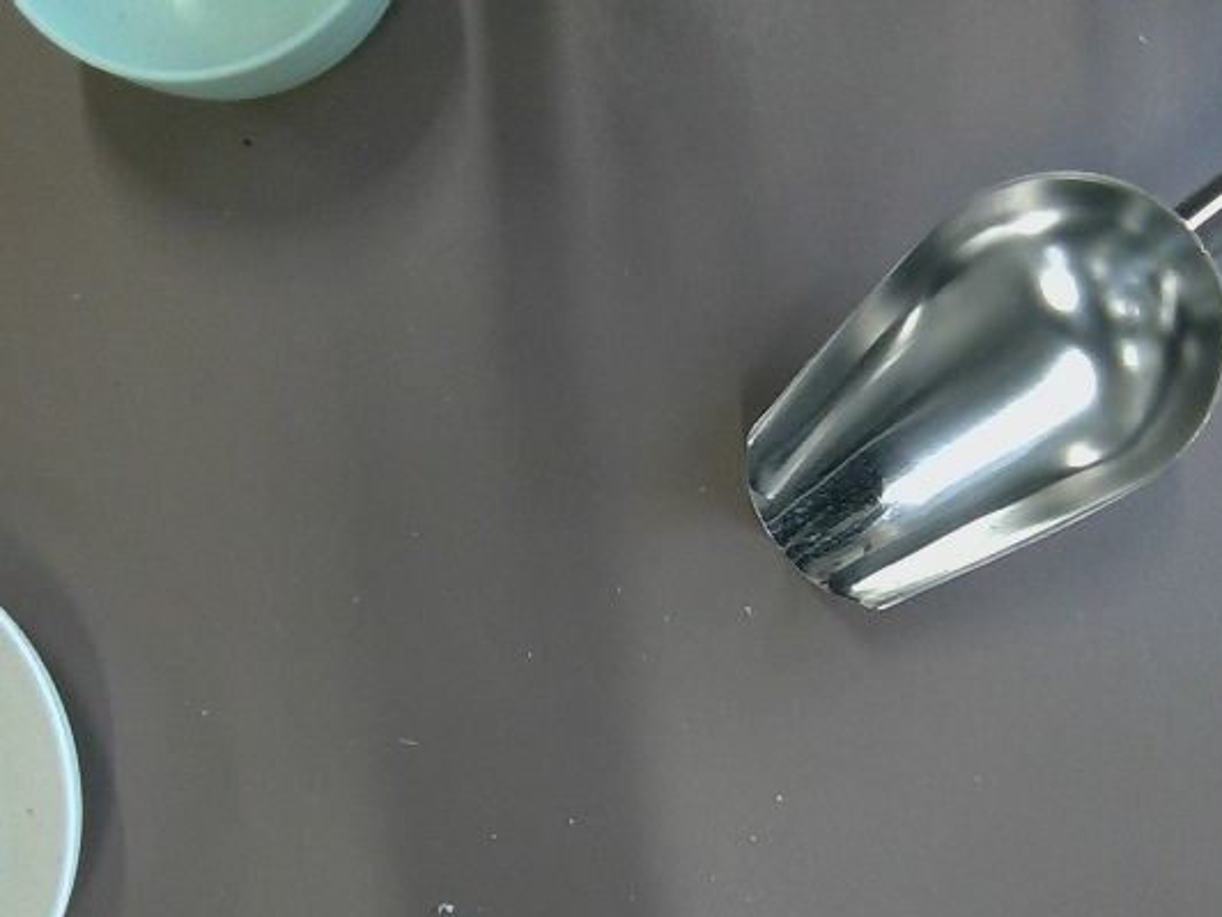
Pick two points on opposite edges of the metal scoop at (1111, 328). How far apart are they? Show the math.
Real size ≈ 9.2 cm
Opposite edges: (1001, 186), (1194, 434)
Size in the image = √((1194 - 1001)² + (434 - 186)²) = 314 px
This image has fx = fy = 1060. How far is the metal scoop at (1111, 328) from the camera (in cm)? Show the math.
Distance = focal length × real size / size in the image = 1060 × 9.2 / 314 = 31.1 cm
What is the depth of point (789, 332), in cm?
35.4
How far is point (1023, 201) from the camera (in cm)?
31.2
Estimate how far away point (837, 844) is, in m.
0.353
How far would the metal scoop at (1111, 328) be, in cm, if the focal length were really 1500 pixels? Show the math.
Distance = focal length × real size / size in the image = 1500 × 9.2 / 314 = 43.9 cm
